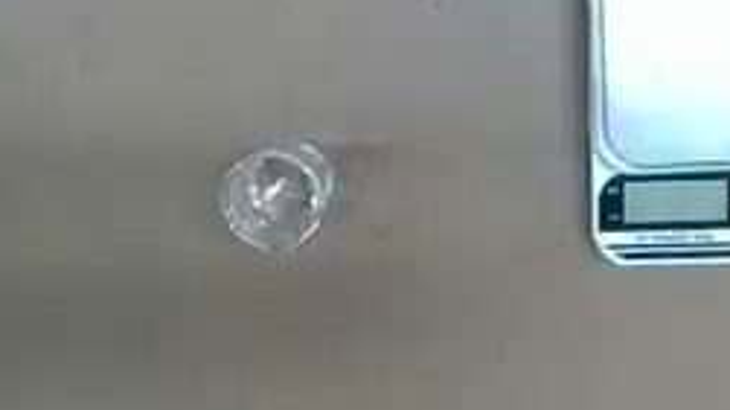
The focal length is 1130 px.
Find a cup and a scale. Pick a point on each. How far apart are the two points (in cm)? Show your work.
Cup: pixel (274, 199), depth ≈ 61.7 cm
Scale: pixel (725, 71), depth ≈ 57.4 cm
Offset in the image plane ≈ 24.7 cm
Depth offset = 61.7 - 57.4 = 4.3 cm
Distance = sqrt(offset in the image plane^2 + depth offset^2) = sqrt(24.7^2 + 4.3^2) = 25.1 cm
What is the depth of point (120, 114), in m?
0.614
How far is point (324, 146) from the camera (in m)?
0.614
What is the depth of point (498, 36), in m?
0.607
